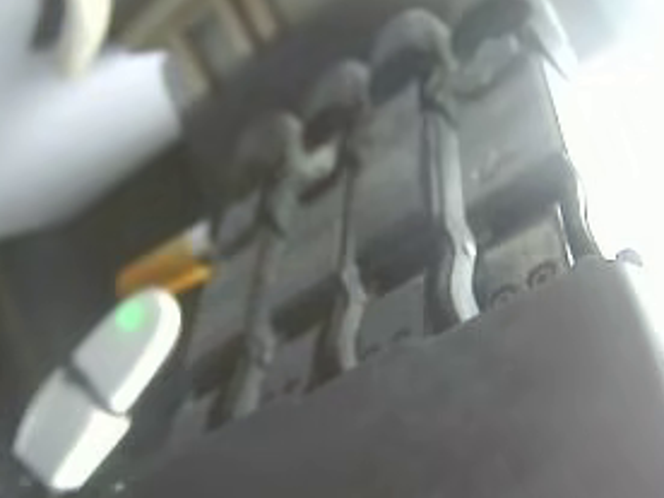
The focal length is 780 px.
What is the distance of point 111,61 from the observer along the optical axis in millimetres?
464

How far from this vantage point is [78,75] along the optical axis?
0.462 metres

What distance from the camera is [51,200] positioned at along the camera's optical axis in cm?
77.8

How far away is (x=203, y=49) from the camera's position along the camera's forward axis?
42.3 centimetres

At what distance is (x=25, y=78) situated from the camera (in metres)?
0.435

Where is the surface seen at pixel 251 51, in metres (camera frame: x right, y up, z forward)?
(-0.042, 0.103, 0.403)

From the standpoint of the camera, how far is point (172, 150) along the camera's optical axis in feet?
2.582

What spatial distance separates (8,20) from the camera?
357 millimetres

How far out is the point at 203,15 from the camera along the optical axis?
412 mm

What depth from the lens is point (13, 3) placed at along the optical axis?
343 millimetres
